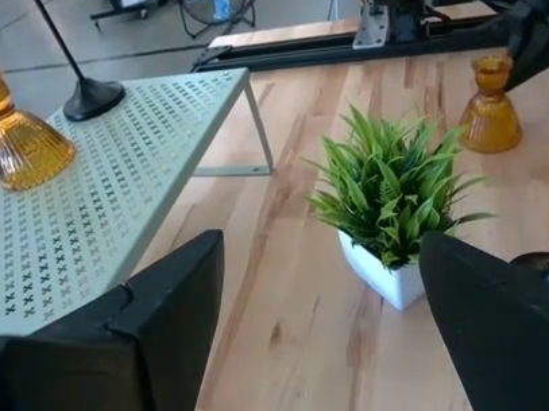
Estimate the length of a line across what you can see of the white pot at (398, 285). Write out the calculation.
Actual size ≈ 7.8 cm
Edge pixels: (343, 232), (417, 297)
Size in the image = √((417 − 343)² + (297 − 232)²) = 98 px
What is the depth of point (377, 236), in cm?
29.6
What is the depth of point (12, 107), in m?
0.373
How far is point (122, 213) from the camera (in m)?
0.314
